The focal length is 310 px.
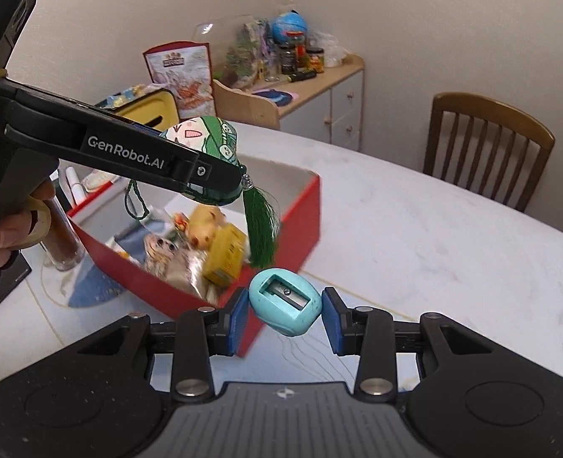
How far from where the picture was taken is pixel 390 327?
83mm

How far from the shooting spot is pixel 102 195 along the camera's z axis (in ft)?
1.299

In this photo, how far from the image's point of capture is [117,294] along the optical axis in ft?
1.279

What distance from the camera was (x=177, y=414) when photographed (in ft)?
0.159

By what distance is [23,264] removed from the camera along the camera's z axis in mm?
423

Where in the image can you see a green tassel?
(261, 229)

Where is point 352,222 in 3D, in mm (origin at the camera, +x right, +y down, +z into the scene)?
(106, -10, 466)

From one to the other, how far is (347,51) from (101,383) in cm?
124.1

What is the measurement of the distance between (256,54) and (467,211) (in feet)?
2.527

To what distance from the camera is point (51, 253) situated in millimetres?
399

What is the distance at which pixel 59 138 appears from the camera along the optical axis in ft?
0.281

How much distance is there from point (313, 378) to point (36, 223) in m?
0.282

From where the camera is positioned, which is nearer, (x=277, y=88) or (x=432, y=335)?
(x=432, y=335)

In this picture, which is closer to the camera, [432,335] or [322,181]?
[432,335]

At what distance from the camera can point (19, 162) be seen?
103mm

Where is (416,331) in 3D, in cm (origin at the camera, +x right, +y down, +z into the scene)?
(4.1, 3.2, 8.7)

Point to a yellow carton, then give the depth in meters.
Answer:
[227, 259], 0.362 meters

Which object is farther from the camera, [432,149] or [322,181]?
[432,149]

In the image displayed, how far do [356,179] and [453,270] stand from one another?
24.1cm
